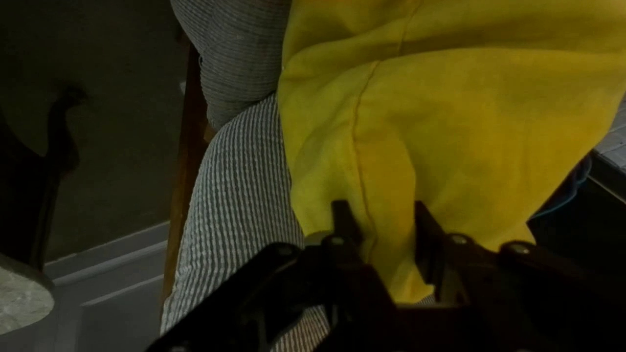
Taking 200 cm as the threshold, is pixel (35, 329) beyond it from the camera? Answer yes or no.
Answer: no
